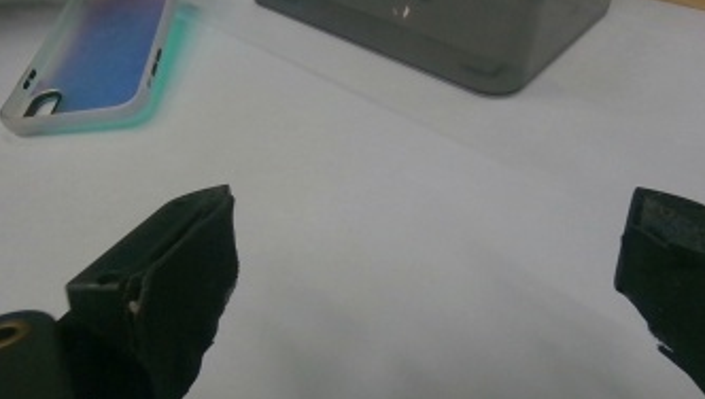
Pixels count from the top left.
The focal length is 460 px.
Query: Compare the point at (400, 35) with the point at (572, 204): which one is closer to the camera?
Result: Of the point at (400, 35) and the point at (572, 204), the lower depth value goes to the point at (572, 204).
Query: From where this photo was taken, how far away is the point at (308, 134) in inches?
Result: From the viewpoint of this photo, the point at (308, 134) is 9.4 inches away.
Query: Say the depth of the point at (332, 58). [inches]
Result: The distance from the camera to the point at (332, 58) is 11.4 inches.
